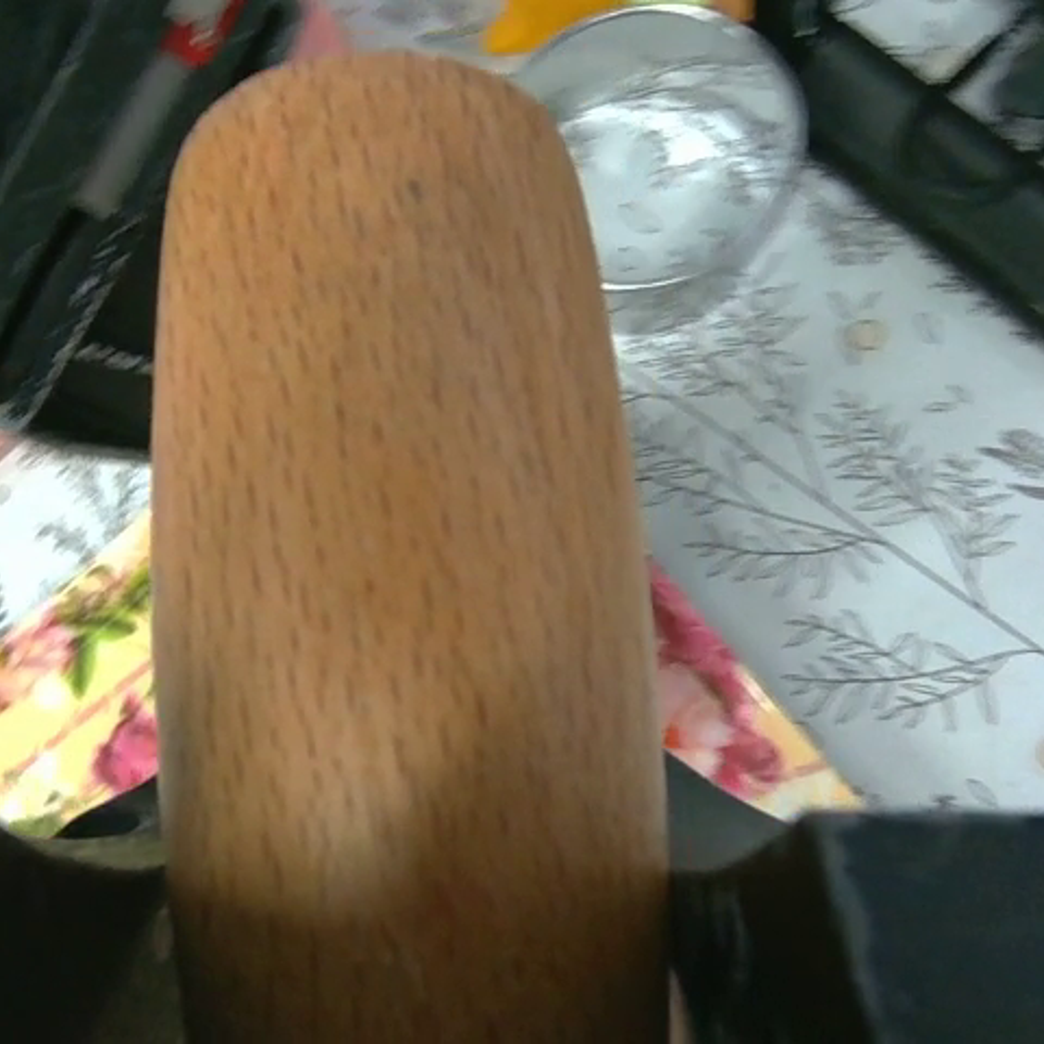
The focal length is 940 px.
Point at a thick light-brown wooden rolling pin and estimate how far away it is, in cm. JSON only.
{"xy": [403, 597], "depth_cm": 5.3}
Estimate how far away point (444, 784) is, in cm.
5.1
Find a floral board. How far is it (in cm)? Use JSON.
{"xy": [25, 744], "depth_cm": 25.9}
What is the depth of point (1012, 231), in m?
0.21
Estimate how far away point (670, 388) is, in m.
0.24
